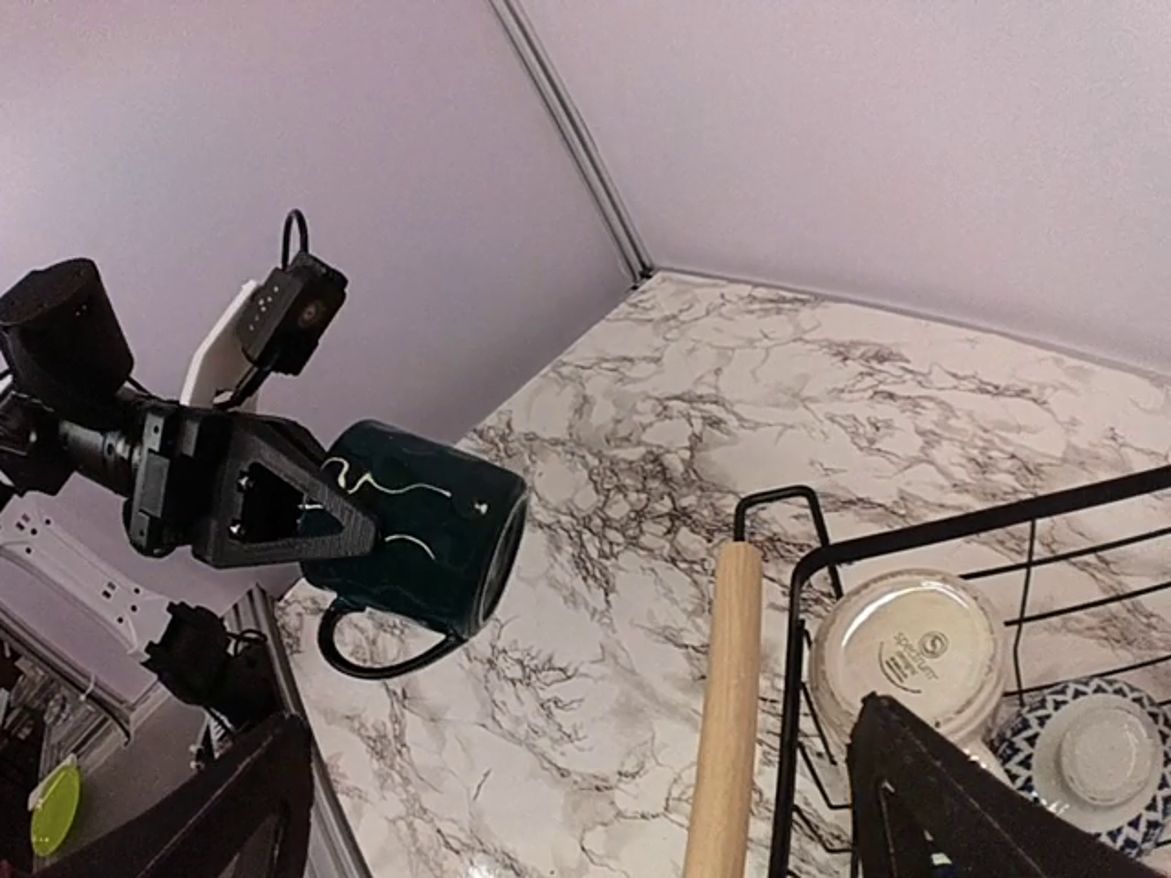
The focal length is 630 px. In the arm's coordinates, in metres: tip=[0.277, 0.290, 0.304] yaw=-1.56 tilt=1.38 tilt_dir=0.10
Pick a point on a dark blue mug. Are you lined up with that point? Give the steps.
Dark blue mug: at (449, 507)
Spot straight below the gripper: (717, 863)
Gap right in the image ≈ -0.081 m
Gap up in the image ≈ 0.145 m
Image right, in the arm's axes = (cos(yaw), sin(yaw)) = (cos(-1.56), sin(-1.56)) = (0.011, -1.000)
Image up, in the arm's axes = (-sin(yaw), cos(yaw)) = (1.000, 0.011)
Move = gap right × image right + gap up × image up = -0.081 × (0.011, -1.000) + 0.145 × (1.000, 0.011) = (0.144, 0.083) m
Goal = tip + move = (0.277, 0.290) + (0.144, 0.083) = (0.421, 0.373) m
Distance to move = √(0.144² + 0.083²) = 0.166 m
Lined up (within 0.02 m)? 0.166 ≥ 0.02, so no
